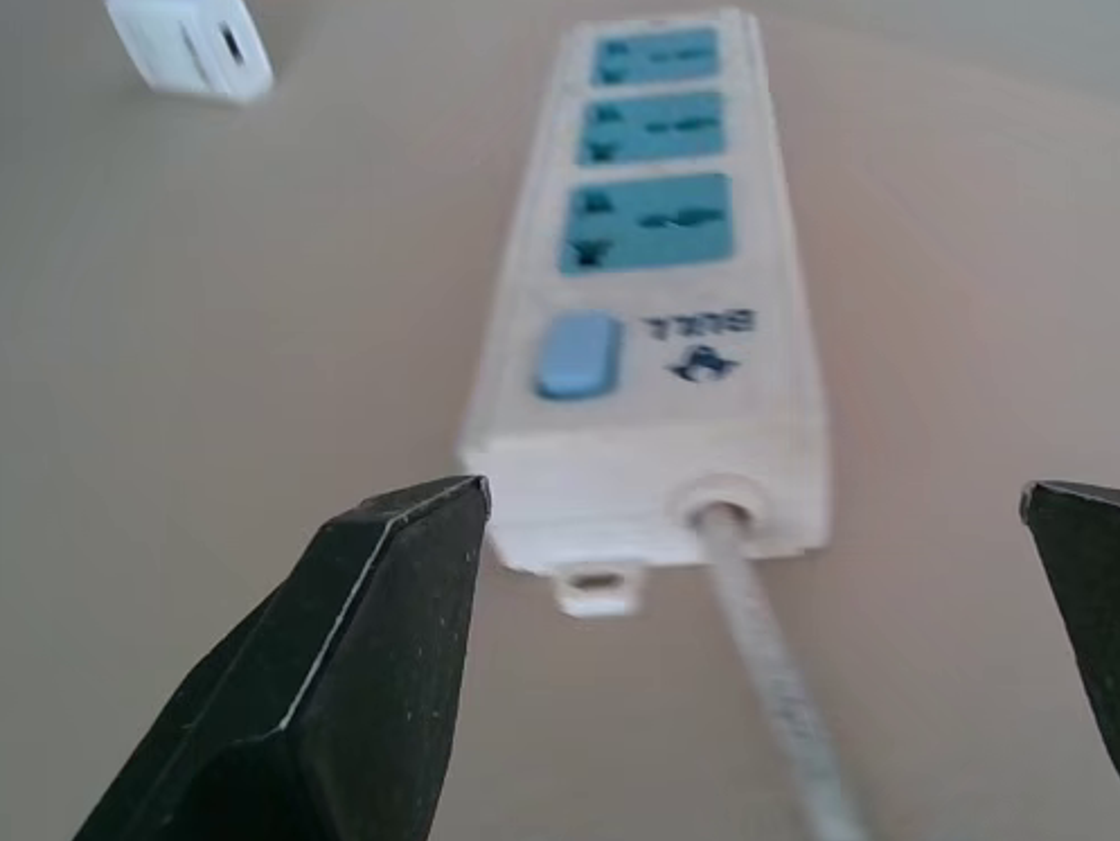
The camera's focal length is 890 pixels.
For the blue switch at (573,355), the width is 1.5 cm.
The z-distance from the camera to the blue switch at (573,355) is 16.6 cm.
